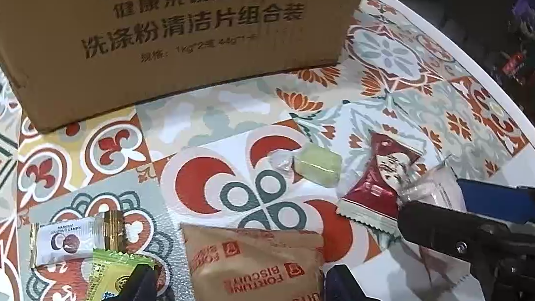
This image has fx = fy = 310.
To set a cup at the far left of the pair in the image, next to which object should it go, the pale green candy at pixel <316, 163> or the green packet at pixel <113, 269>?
the green packet
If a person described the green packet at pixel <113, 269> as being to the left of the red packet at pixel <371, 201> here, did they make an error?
no
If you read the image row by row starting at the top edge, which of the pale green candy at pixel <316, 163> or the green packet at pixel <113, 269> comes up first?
the pale green candy
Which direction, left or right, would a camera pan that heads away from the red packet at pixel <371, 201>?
left
